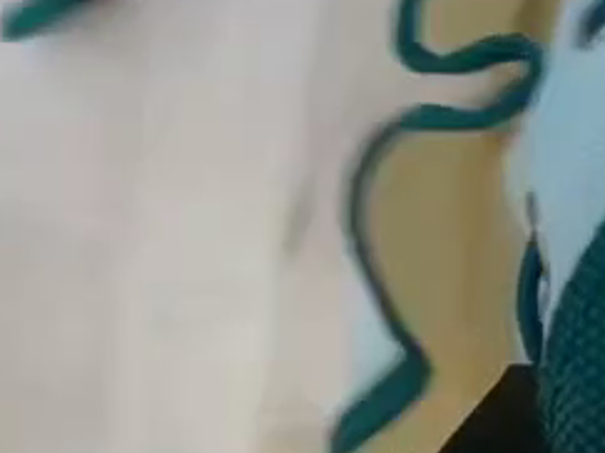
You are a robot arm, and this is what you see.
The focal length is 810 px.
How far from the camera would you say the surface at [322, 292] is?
9.3 in
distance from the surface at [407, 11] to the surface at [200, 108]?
2.5 in
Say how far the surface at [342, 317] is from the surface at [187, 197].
2.2 in
